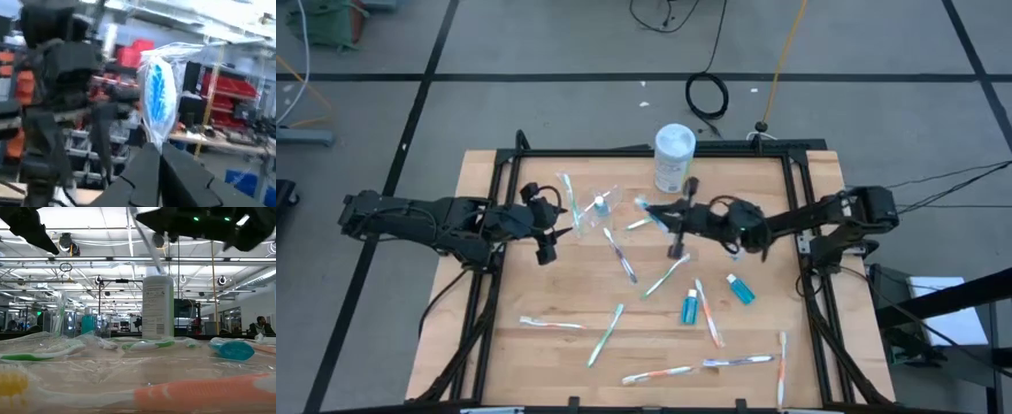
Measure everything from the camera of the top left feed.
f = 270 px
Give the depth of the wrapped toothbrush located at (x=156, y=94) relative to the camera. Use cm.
10.7 cm

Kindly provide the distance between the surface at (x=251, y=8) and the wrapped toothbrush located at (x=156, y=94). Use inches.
196.7 in

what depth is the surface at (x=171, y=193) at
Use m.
0.083 m

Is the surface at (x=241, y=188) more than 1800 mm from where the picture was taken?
yes

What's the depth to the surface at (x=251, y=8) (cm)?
448.9 cm

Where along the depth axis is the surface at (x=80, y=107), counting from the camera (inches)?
13.1 in

